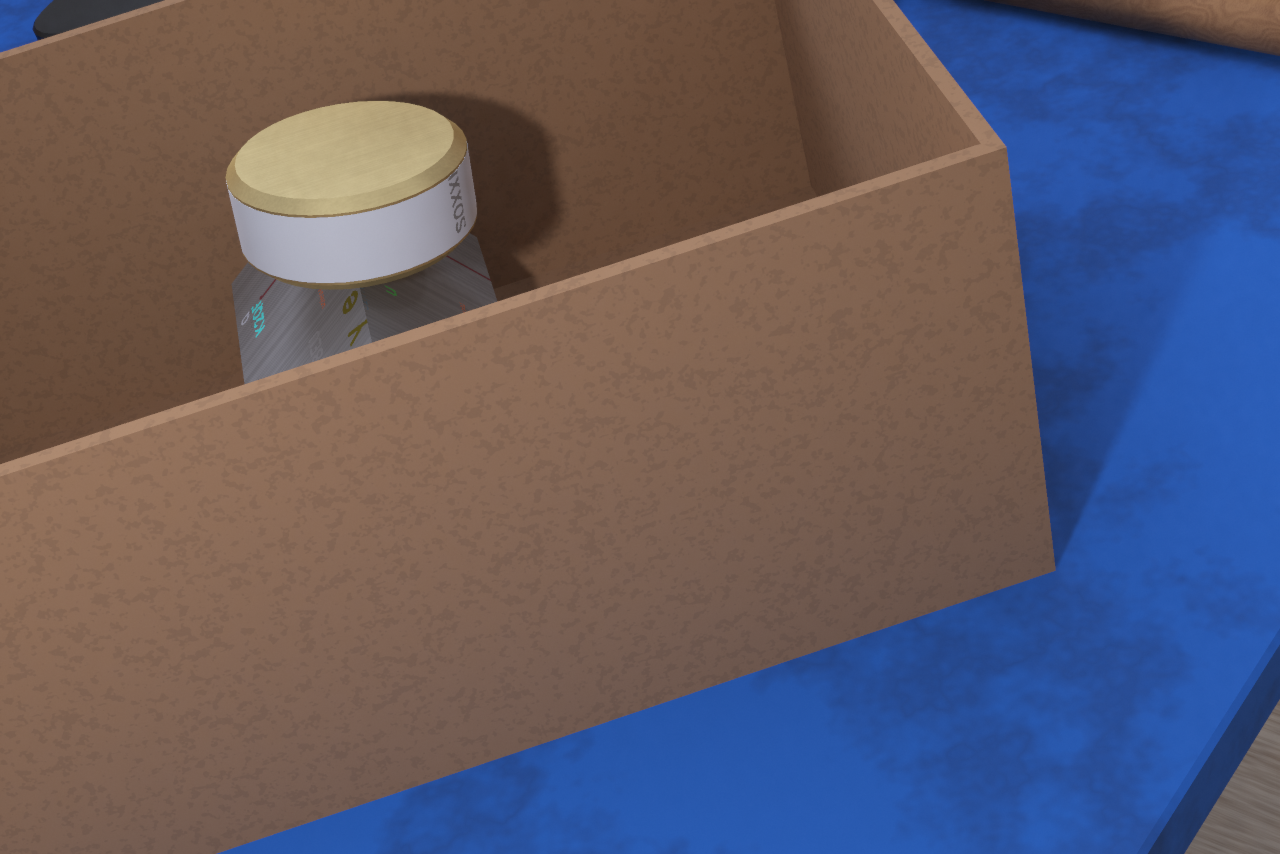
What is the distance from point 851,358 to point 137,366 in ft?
1.204

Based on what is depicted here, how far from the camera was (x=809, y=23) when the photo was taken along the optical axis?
0.730 meters

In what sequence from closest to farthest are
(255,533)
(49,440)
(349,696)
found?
(255,533)
(349,696)
(49,440)

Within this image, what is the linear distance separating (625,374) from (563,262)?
0.939 feet

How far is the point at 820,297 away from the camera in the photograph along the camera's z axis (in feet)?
1.829

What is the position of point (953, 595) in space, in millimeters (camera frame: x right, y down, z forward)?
(104, 56, 645)

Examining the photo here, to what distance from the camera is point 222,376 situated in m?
0.832

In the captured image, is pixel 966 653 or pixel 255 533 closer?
pixel 255 533

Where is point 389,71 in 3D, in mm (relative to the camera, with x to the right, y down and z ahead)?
(-98, -139, 764)

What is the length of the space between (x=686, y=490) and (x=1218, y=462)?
20.2 cm

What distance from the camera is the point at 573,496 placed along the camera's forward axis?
581 millimetres

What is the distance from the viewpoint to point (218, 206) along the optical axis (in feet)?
2.567

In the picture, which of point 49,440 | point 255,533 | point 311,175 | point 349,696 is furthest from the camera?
point 49,440

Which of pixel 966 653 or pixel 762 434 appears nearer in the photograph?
pixel 762 434

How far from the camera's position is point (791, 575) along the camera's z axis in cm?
62.2

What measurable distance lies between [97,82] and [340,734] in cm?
28.1

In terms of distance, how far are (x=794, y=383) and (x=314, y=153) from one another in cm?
20.9

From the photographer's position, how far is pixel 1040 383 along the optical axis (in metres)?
0.720

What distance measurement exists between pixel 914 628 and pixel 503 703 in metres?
0.138

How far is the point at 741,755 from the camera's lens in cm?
62.0

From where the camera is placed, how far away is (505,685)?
2.041ft

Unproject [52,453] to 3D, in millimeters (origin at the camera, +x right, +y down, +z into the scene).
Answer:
(-160, 7, 532)

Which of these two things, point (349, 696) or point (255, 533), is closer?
point (255, 533)
